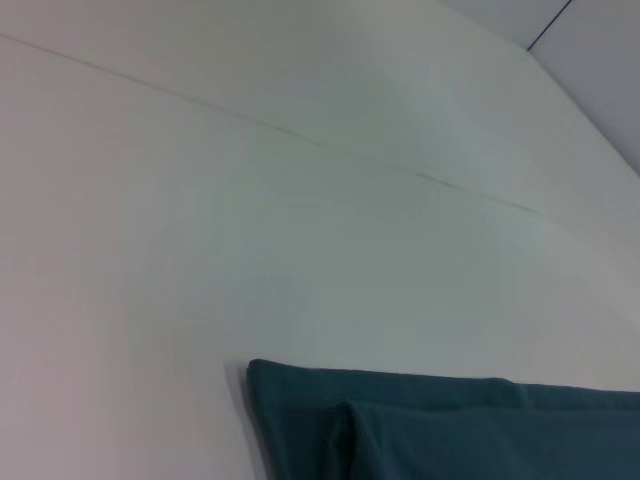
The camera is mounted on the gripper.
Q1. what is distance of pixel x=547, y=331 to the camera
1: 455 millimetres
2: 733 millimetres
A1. 1: 455 millimetres

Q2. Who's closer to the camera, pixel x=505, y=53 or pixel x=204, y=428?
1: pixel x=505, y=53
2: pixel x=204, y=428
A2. 2: pixel x=204, y=428

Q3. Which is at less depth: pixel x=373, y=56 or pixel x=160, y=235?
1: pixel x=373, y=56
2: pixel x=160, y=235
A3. 2: pixel x=160, y=235

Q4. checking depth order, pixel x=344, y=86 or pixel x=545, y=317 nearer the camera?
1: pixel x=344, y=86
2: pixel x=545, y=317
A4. 2: pixel x=545, y=317

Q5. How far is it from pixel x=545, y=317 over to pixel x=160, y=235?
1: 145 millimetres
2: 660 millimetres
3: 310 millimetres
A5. 3: 310 millimetres

